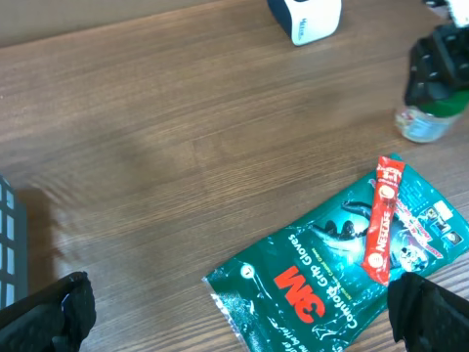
(1) Which is closer to the gripper's fingertips, the green pouch located at <298, 297> or the green lid located at <446, 108>?
Solution: The green pouch
